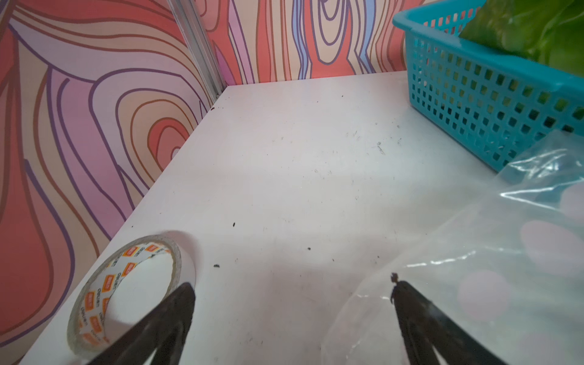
fingertips to the blue basket at (497, 99) under 500 mm? -> yes
how far should the hand go to the side and up or down to be in front of the tape roll at (88, 341) -> Needs 154 mm to the left and 82 mm down to point at the tape roll at (88, 341).
Tell me how far into the scene the tape roll at (88, 341) sits, measured from the camera. -> 153 mm.
